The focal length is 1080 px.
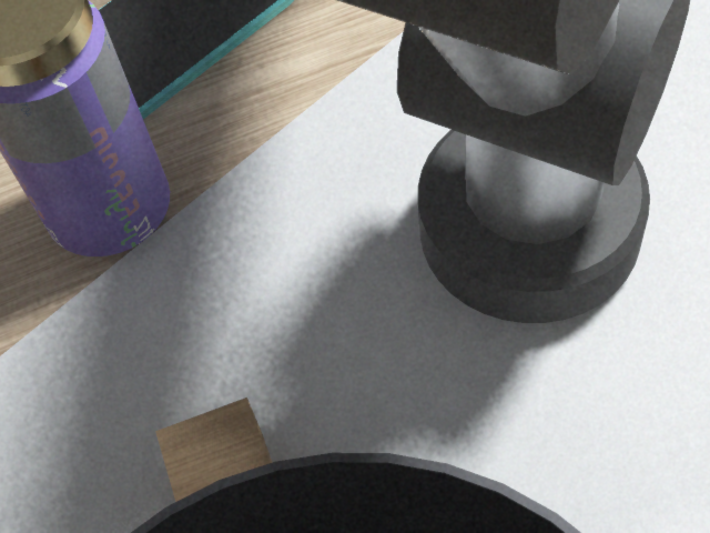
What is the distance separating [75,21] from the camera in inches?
16.00

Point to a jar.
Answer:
(60, 117)

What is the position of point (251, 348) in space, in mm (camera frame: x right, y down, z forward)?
(-46, 36, 479)

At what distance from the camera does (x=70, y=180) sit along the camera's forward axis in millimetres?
455

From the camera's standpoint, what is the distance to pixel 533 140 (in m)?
0.378

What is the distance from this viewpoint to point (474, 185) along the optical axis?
446 mm

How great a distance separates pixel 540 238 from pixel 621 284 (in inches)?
1.99

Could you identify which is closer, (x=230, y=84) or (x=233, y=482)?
(x=233, y=482)

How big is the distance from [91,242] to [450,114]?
0.191 meters

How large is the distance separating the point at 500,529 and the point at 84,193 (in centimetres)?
23.3

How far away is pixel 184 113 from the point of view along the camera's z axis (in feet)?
1.817

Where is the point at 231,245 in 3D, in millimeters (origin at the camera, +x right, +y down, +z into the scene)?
(-58, -10, 508)

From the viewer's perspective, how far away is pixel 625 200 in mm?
460

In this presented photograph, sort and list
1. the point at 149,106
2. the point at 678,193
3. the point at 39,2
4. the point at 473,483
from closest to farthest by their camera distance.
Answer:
the point at 473,483, the point at 39,2, the point at 678,193, the point at 149,106

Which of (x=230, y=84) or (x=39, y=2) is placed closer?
(x=39, y=2)

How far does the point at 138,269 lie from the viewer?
1.661 ft

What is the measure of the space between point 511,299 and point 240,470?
133mm

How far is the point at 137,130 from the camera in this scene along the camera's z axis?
468mm
